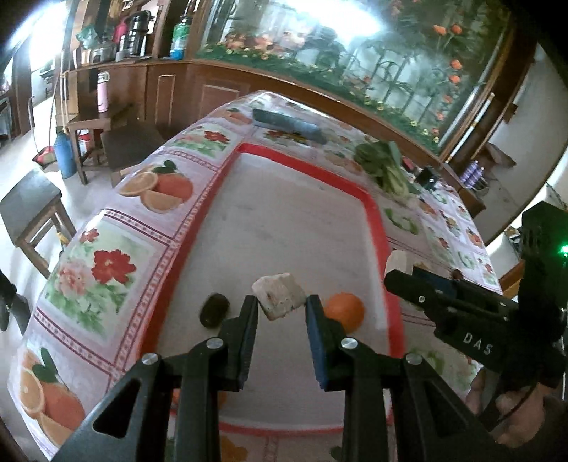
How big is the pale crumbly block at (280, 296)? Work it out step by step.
True size ≈ 2.2 cm
Opposite edges: (269, 275), (289, 311)
Size in pixels = √((289 − 269)² + (311 − 275)²) = 41 px
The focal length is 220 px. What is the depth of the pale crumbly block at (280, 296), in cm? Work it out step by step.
Depth = focal length × true size ÷ size in pixels = 220 × 2.2 ÷ 41 = 11.8 cm
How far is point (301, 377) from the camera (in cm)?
14.7
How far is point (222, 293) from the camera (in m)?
0.169
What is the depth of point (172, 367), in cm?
6.5
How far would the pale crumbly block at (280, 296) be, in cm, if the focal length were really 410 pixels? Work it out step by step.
Depth = focal length × true size ÷ size in pixels = 410 × 2.2 ÷ 41 = 22.0 cm
